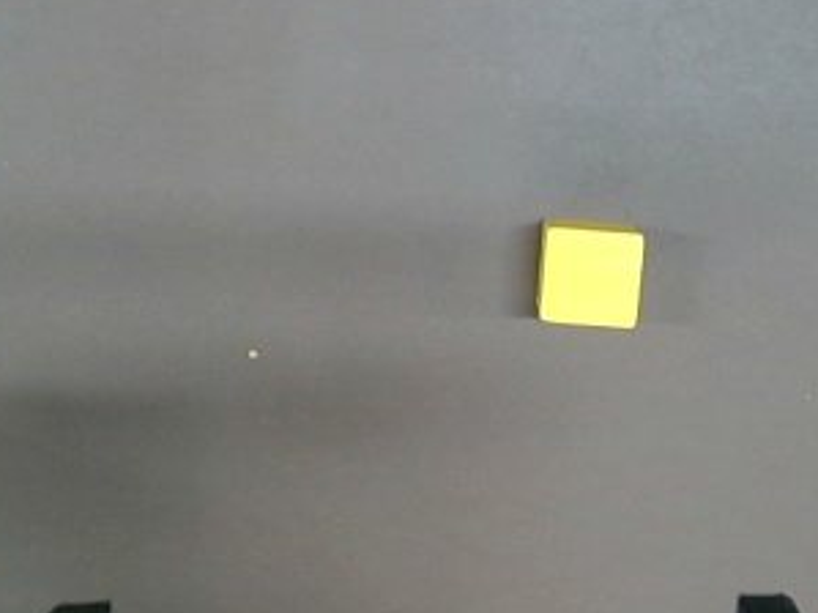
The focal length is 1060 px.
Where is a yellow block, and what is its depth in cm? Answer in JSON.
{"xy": [589, 261], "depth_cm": 53.5}
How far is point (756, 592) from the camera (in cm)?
60.2
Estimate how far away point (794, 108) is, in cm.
57.3
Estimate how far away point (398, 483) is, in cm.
59.8
